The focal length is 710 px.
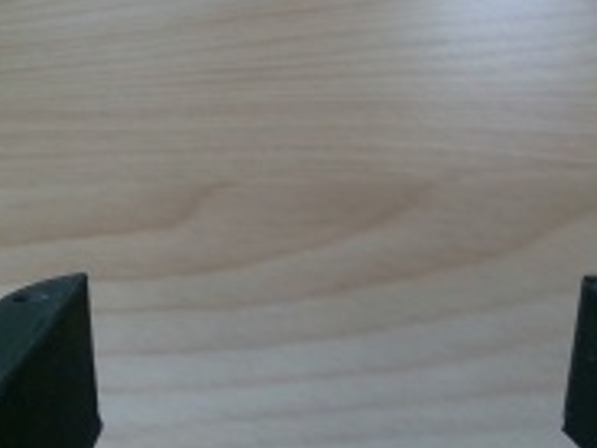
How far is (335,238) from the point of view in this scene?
163mm

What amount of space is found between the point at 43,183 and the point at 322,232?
80 millimetres

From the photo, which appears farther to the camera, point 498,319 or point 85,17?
point 85,17

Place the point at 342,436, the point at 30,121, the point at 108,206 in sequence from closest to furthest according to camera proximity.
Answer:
the point at 342,436 < the point at 108,206 < the point at 30,121

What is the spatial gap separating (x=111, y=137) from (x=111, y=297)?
5.2cm

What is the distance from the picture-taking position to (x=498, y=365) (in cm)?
13.9

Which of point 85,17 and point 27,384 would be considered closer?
point 27,384

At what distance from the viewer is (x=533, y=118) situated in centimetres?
17.3

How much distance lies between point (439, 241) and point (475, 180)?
0.019m

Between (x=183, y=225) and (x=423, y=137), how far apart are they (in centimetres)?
6.3

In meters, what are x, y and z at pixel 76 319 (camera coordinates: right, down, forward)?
(-0.028, 0.012, 0.088)

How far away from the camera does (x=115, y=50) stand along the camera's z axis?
0.219 m

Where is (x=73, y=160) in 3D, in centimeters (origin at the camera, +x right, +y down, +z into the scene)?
(-6.2, -1.7, 19.4)

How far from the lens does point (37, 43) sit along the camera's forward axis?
0.747 ft

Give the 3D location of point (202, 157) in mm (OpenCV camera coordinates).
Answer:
(-25, -17, 185)

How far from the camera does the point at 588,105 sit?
0.566 feet

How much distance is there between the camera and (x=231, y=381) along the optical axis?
0.147 meters

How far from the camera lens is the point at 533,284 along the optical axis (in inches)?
5.81

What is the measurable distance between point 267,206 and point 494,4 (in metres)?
0.087

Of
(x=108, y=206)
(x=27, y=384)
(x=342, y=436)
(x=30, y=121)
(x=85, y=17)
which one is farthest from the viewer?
(x=85, y=17)

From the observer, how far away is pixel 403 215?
16.3 cm

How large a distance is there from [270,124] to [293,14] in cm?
4.4

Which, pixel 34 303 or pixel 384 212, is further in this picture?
pixel 384 212
